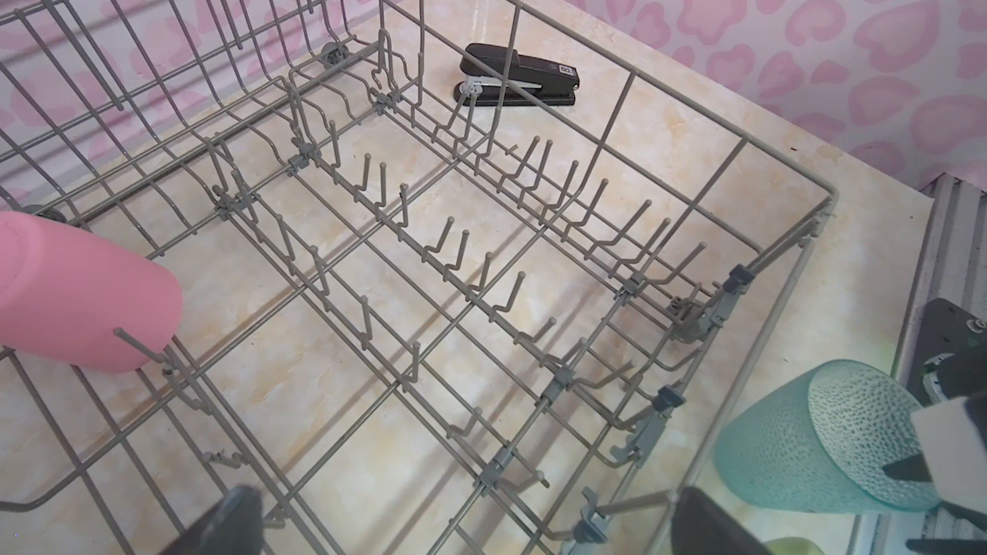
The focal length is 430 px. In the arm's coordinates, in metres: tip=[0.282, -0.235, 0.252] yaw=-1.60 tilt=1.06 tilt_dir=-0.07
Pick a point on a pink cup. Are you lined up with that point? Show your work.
Pink cup: pixel (34, 282)
Where the gripper would land if lowered vertically: (431, 553)
Gap right in the image: about -0.213 m
Gap up in the image: about 0.109 m
Image right, in the arm's axes = (cos(yaw), sin(yaw)) = (cos(-1.60), sin(-1.60)) = (-0.029, -1.000)
Image up, in the arm's axes = (-sin(yaw), cos(yaw)) = (1.000, -0.029)
Move = gap right * image right + gap up * image up = -0.213 * (-0.029, -1.000) + 0.109 * (1.000, -0.029) = (0.115, 0.210) m
Target = tip + move = (0.282, -0.235) + (0.115, 0.210) = (0.397, -0.025) m
Length of the move = sqrt(0.115^2 + 0.210^2) = 0.239 m
Lined up (within 0.02 m)? 0.239 >= 0.02, so no
